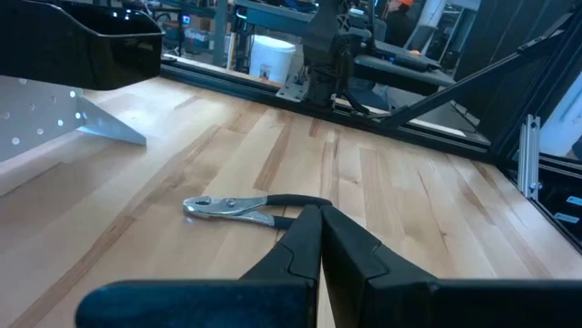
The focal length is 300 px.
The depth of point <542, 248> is 0.350 m.
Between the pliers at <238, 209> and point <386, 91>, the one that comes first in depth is the pliers at <238, 209>.
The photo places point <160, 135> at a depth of 0.384 m.
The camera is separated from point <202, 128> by 0.429 m.
